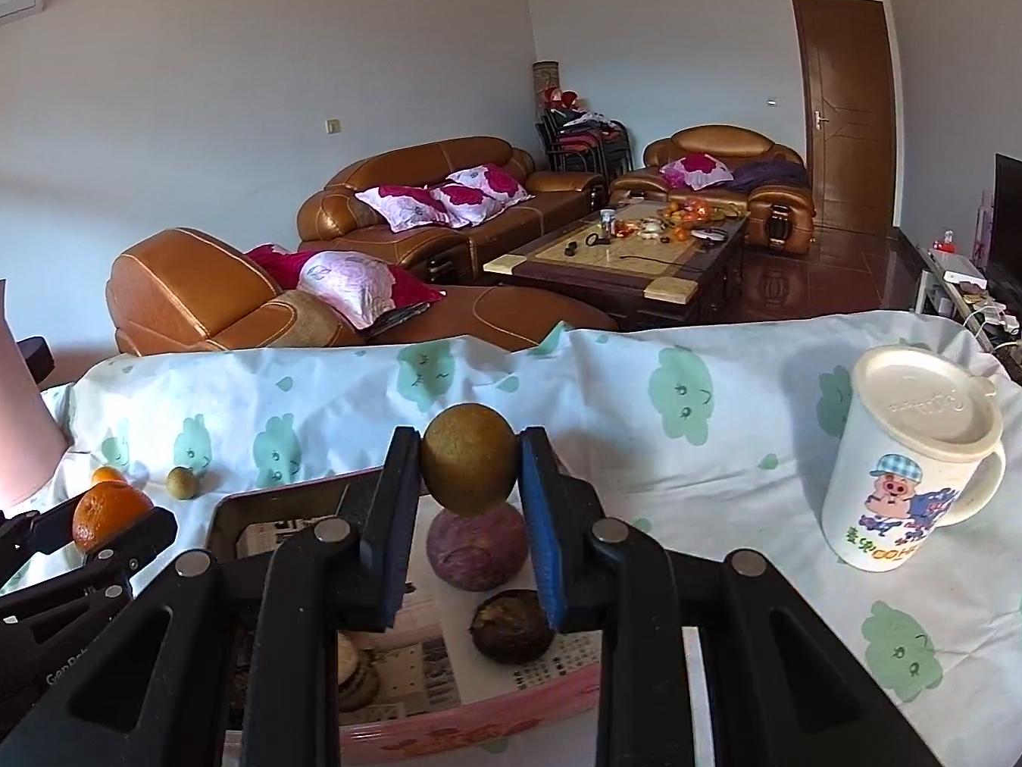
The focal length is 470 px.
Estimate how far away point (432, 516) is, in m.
0.261
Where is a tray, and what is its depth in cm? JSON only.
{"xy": [445, 696], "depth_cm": 15.5}
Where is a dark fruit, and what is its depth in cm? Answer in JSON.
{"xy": [507, 628], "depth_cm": 16.8}
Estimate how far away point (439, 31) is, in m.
3.187
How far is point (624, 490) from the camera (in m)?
0.259
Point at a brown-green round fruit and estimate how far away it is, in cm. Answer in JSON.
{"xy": [470, 447], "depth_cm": 11.1}
